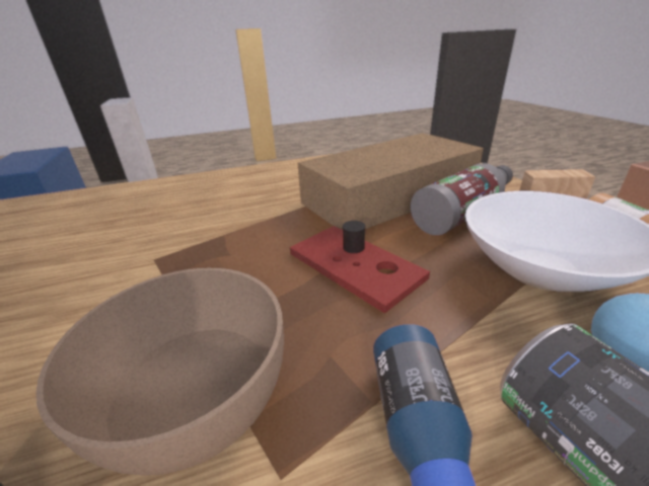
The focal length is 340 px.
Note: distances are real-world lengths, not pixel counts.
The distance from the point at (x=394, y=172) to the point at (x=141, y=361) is 13.2 in.
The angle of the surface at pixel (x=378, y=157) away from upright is 90°.
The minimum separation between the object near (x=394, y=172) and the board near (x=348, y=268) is 0.2 in.
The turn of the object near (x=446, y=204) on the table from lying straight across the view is 39°.
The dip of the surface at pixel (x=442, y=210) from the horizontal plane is 90°.
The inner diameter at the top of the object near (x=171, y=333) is 5.2 in.
